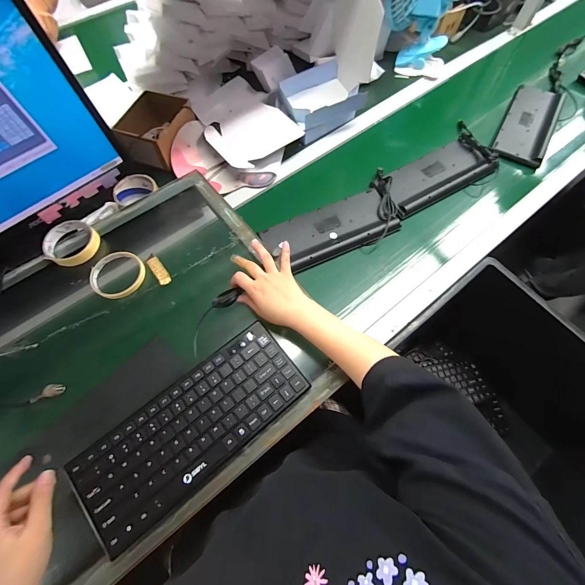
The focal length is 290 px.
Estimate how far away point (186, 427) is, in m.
0.369
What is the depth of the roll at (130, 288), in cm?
49.3
